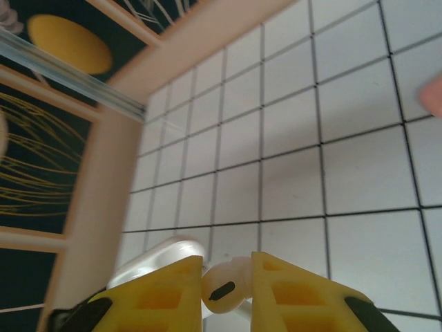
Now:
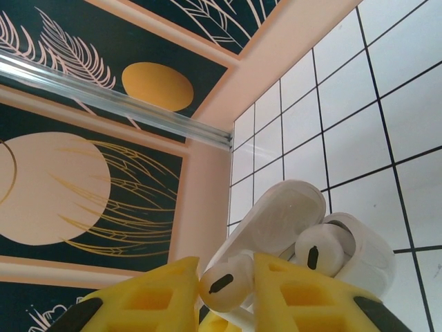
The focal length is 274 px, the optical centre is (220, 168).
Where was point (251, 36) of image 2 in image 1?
[173, 22]
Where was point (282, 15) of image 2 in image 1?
[203, 12]
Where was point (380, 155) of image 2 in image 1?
[255, 150]
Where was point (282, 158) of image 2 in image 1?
[187, 139]
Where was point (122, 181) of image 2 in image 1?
[21, 138]
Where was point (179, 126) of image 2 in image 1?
[92, 90]
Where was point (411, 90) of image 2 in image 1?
[282, 105]
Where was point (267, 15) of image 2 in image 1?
[190, 7]
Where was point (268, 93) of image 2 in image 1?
[184, 76]
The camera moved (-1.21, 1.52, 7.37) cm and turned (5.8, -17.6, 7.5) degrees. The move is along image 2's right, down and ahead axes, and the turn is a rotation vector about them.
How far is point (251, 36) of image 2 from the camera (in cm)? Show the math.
Same point in image 1: (173, 22)
Lens distortion: small
Without the rotation = (173, 22) rotated by (-5.8, 17.6, -7.5) degrees = (242, 59)
Shift in y = 59 - 36 = 23 px
Pixels from centre = 59 - 168 = -109 px
Depth = (focal length * move down - pixels from centre * move ahead) / shift = (274 * 1.52 - (-109) * 7.37) / 23 = (416.48 - (-803.33)) / 23 = 1219.81 / 23 = 53.0 cm
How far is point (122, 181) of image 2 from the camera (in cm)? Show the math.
Same point in image 1: (21, 138)
Lens distortion: small
Without the rotation = (21, 138) rotated by (-5.8, 17.6, -7.5) degrees = (129, 186)
Shift in x = 129 - 122 = 7 px, too small to triangulate
Depth by eye ~ 66.1 cm
